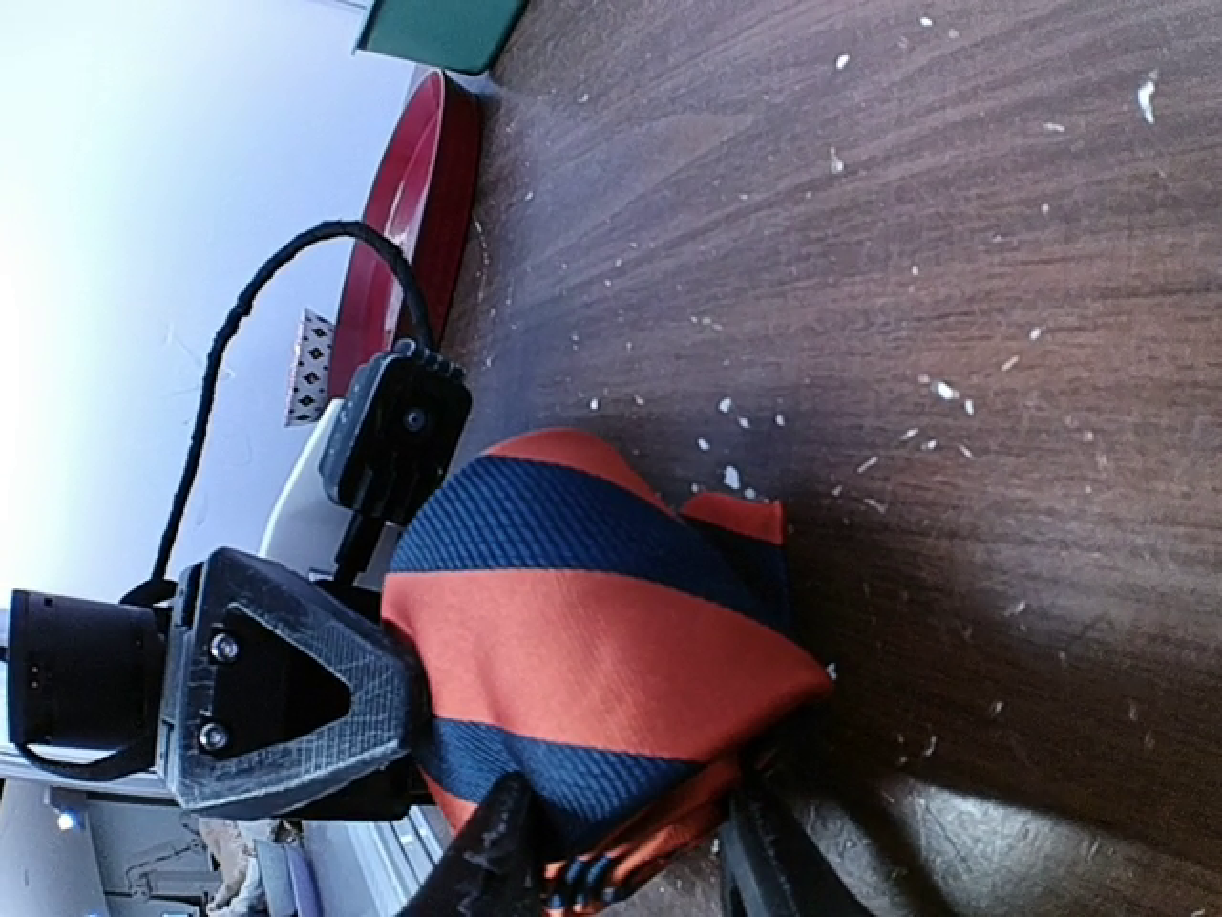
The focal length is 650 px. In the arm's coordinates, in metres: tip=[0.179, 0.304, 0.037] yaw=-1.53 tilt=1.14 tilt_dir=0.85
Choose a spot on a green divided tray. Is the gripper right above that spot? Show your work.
Green divided tray: at (461, 37)
Spot straight below the gripper: (630, 802)
Gap right in the image ≈ -0.160 m
Gap up in the image ≈ 0.346 m
Image right, in the arm's axes = (cos(yaw), sin(yaw)) = (cos(-1.53), sin(-1.53)) = (0.041, -0.999)
Image up, in the arm's axes = (-sin(yaw), cos(yaw)) = (0.999, 0.041)
Move = gap right × image right + gap up × image up = -0.160 × (0.041, -0.999) + 0.346 × (0.999, 0.041) = (0.339, 0.174) m
New position = tip + move = (0.179, 0.304) + (0.339, 0.174) = (0.518, 0.478) m
Distance to move = √(0.339² + 0.174²) = 0.381 m
Lined up (within 0.02 m)? 0.381 ≥ 0.02, so no
